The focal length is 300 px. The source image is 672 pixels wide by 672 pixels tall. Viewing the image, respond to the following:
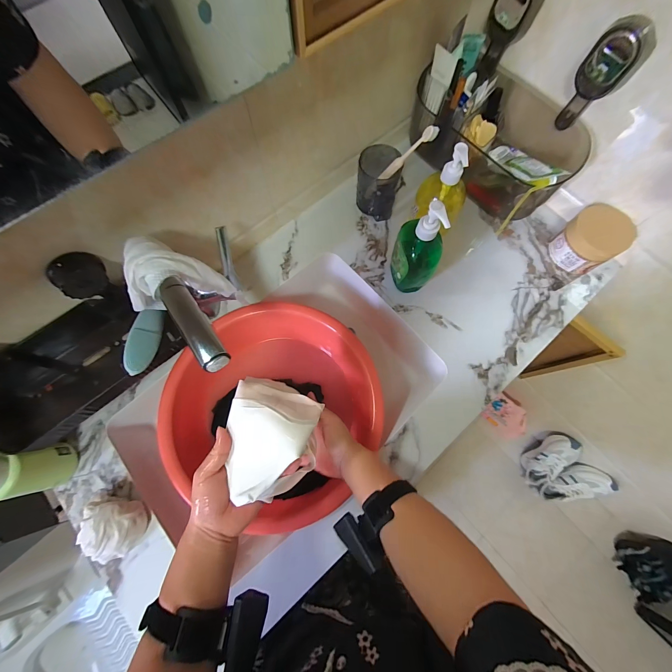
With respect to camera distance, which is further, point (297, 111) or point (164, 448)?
point (164, 448)

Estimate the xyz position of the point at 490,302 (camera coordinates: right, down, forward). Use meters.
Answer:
(0.288, -0.062, 0.554)

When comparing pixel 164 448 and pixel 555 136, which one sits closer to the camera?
pixel 164 448

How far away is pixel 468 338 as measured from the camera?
1.755ft

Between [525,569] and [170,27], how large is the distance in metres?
2.695

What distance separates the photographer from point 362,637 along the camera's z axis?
283 mm

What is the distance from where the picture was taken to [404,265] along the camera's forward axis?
0.478 m

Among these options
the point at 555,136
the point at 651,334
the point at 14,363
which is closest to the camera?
the point at 14,363

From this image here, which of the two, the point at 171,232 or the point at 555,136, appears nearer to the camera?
the point at 171,232

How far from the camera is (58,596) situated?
972 millimetres

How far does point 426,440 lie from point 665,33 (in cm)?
61.3

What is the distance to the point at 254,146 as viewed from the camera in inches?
16.09

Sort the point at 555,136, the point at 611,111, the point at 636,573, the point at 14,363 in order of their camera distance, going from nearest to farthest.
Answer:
the point at 14,363, the point at 611,111, the point at 555,136, the point at 636,573

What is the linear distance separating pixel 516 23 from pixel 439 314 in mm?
443

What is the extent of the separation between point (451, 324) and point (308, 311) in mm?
259

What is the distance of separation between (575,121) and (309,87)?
1.414 ft

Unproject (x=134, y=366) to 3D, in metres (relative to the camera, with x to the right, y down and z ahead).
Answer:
(-0.268, 0.040, 0.397)

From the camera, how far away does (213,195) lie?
42.4 centimetres

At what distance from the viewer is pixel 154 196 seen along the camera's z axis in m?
0.372

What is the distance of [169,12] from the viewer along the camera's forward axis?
4.355 feet

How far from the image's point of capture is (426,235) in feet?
1.401

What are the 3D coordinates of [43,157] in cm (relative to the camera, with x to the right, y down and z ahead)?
(-49.1, -29.9, 50.0)
